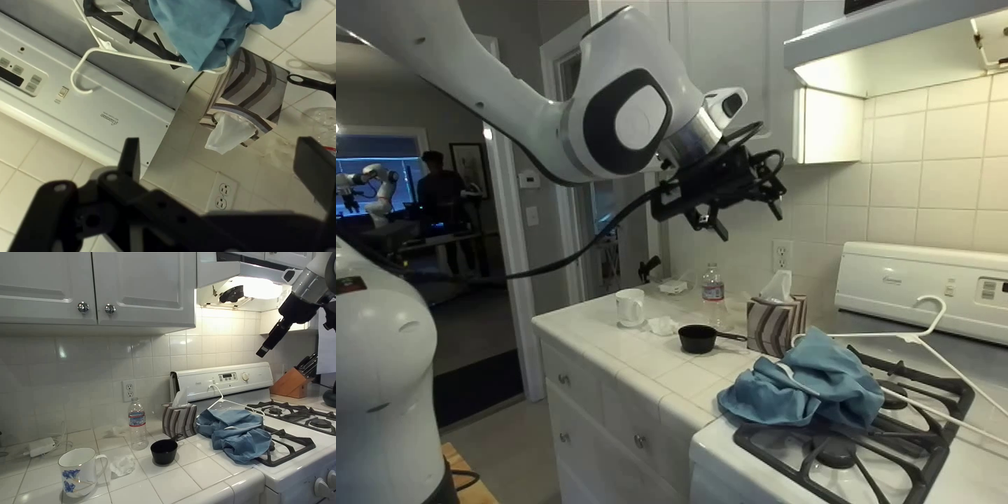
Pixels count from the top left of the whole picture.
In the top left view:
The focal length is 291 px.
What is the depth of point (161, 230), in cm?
8.1
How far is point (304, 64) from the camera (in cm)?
53.9
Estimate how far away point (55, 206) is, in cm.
9.6
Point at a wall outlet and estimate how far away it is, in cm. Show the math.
Location: (221, 194)
Edges: (211, 191), (235, 199)
Size in pixels = √((235 - 211)² + (199 - 191)²) = 25 px
Actual size ≈ 6.8 cm
Depth = focal length · actual size / size in pixels = 291 · 6.8 / 25 = 79.2 cm
